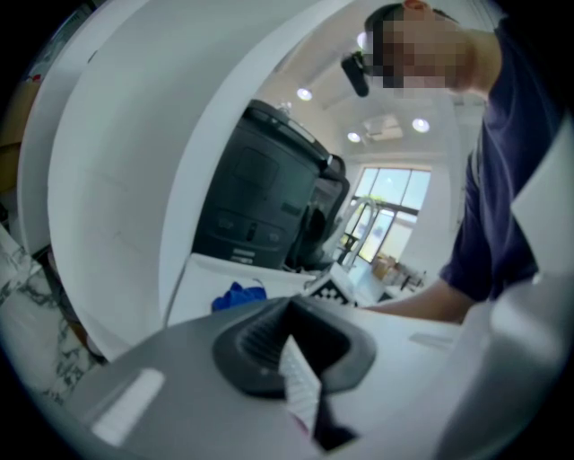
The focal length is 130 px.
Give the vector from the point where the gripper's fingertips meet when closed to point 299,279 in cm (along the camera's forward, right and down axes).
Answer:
(35.1, 3.0, 11.9)

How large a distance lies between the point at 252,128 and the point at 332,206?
598 mm

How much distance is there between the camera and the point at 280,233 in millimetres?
653

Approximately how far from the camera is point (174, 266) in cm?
18.3

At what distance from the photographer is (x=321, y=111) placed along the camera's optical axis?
15.039ft

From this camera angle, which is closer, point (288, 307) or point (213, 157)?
point (288, 307)

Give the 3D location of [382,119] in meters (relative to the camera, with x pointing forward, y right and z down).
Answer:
(3.367, 3.338, -3.992)

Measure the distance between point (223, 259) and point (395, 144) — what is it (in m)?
6.620

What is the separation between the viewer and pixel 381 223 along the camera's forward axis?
15.315 ft

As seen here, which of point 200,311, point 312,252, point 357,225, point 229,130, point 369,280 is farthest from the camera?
point 357,225

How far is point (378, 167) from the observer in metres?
5.158

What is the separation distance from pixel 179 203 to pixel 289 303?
0.542 feet

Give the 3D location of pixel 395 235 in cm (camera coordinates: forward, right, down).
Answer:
(409.1, 385.4, 16.1)

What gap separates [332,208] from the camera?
0.802 metres

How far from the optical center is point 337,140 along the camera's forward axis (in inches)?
212.87

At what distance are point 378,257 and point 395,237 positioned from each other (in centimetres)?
99.5

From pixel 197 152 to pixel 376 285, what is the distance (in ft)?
12.666

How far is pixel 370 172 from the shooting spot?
5476 mm

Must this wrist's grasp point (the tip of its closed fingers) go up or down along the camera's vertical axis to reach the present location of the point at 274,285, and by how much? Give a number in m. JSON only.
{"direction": "down", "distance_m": 0.111}

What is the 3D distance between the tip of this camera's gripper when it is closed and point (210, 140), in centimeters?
21.8

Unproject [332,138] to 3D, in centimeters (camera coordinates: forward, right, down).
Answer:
(530.4, 200.3, -423.5)

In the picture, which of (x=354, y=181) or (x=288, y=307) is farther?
(x=354, y=181)

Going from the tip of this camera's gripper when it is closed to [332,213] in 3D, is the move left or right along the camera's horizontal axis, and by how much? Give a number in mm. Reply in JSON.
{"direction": "right", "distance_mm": 265}

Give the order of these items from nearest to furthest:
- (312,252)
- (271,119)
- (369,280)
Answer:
(271,119), (312,252), (369,280)

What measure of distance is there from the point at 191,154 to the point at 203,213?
1.377 feet

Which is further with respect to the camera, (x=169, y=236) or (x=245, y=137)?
(x=245, y=137)

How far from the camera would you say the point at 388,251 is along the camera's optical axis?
4.177 metres
